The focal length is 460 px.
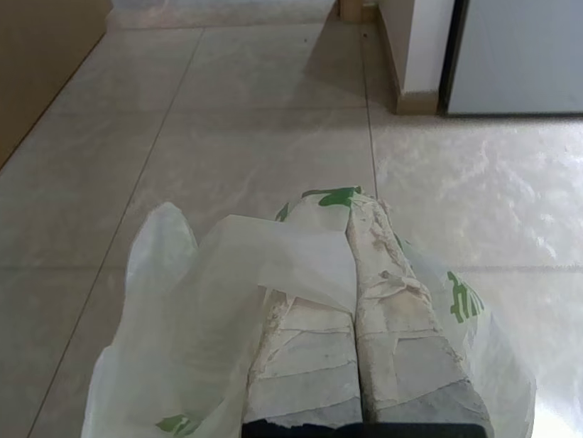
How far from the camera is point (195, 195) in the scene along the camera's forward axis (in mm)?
1137

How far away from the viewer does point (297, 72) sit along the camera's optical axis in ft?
5.059

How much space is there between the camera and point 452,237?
986 millimetres

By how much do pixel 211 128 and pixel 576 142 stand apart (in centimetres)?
98.9

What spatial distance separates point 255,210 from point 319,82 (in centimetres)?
61.7

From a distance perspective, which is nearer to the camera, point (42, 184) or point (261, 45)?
point (42, 184)

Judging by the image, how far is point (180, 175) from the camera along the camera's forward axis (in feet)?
3.922

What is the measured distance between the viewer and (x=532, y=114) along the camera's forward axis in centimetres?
128.8

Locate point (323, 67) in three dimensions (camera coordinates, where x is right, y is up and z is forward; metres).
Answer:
(0.107, 0.511, 1.564)

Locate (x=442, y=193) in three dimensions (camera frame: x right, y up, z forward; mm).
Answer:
(357, 61, 1087)

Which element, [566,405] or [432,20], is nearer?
[566,405]

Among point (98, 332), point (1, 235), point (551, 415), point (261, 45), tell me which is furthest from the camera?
point (261, 45)

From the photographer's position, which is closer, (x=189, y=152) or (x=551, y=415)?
(x=551, y=415)

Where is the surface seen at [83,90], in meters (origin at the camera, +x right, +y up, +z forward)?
(-0.693, 0.425, 1.546)

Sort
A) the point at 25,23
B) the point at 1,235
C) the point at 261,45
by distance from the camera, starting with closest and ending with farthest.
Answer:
the point at 1,235, the point at 25,23, the point at 261,45

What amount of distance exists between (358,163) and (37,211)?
80.4cm

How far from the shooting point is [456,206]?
3.454 feet

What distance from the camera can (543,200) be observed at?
1.050 meters

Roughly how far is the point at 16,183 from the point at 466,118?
1237mm

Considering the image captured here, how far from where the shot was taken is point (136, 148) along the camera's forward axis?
4.231 feet

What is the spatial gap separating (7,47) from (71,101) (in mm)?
242

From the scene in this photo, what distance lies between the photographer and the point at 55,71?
1.514 metres

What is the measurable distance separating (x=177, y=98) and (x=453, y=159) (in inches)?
33.95
